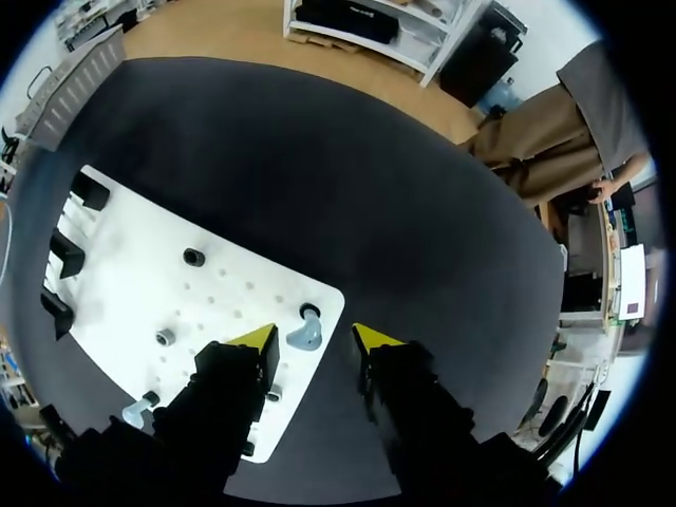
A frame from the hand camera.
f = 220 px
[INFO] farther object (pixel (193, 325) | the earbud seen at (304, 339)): pixel (193, 325)
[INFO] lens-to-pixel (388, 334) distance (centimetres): 15
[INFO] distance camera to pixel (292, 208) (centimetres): 15
